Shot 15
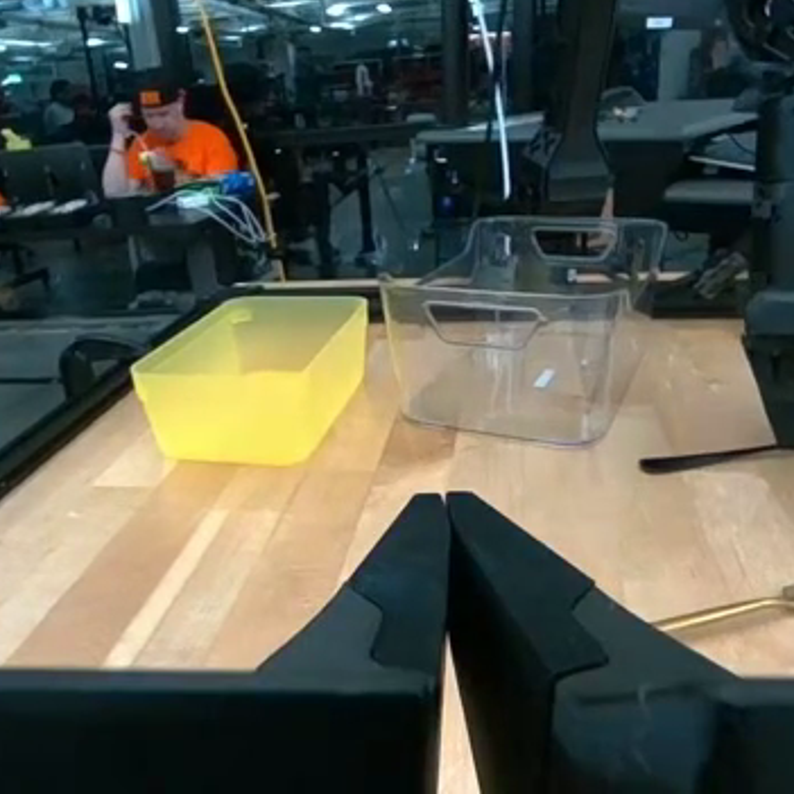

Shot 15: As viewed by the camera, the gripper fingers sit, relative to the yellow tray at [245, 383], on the right.
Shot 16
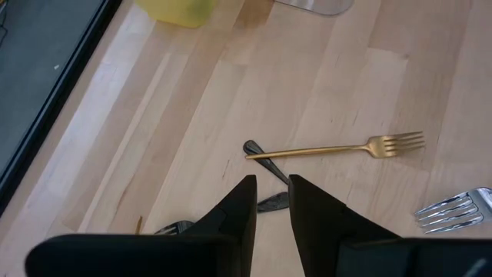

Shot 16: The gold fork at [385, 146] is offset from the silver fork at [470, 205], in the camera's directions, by 4.5 cm left, 4.9 cm up and 5.2 cm forward.
